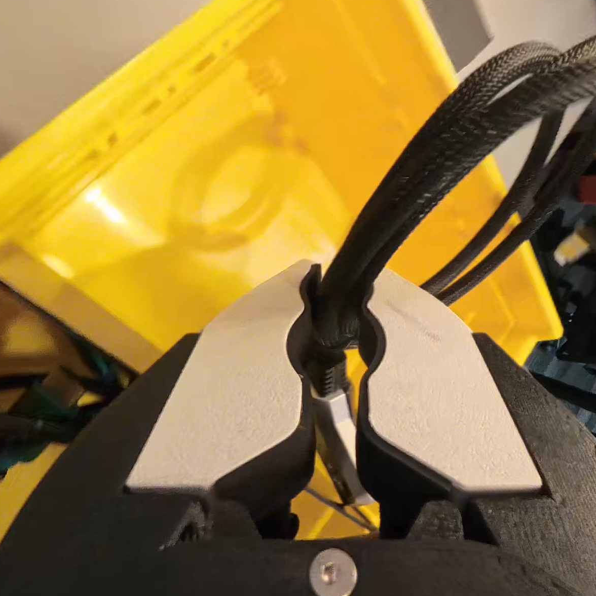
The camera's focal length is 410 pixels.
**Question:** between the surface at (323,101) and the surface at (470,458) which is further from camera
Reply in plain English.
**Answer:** Between the surface at (323,101) and the surface at (470,458), the greater distance from the camera belongs to the surface at (323,101).

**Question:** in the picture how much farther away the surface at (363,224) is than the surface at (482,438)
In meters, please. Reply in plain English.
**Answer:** Measured from the camera, the surface at (363,224) sits behind the surface at (482,438) by 0.022 metres.

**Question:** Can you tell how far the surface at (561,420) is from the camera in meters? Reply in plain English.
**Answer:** The surface at (561,420) is at a depth of 0.069 metres.

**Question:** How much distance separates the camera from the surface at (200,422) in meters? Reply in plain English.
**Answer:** The image puts the surface at (200,422) at a depth of 0.077 metres.

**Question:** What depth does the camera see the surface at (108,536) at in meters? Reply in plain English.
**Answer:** The distance between the camera and the surface at (108,536) comes out to 0.061 metres.

